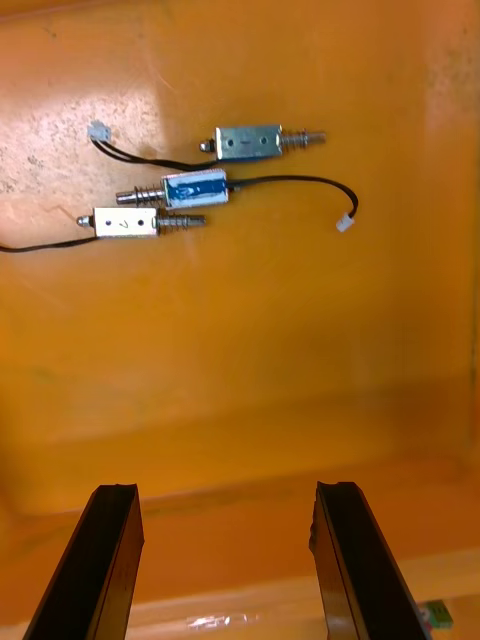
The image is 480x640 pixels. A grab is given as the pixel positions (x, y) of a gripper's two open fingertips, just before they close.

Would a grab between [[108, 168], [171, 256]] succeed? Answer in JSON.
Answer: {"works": true}

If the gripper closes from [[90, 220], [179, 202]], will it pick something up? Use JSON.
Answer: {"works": false, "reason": "finger_hits_object"}

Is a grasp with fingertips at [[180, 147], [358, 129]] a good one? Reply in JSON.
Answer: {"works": false, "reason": "blocked"}

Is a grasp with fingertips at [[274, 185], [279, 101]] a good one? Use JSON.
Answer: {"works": true}

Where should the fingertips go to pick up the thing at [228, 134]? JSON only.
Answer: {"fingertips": [[268, 101], [271, 182]]}

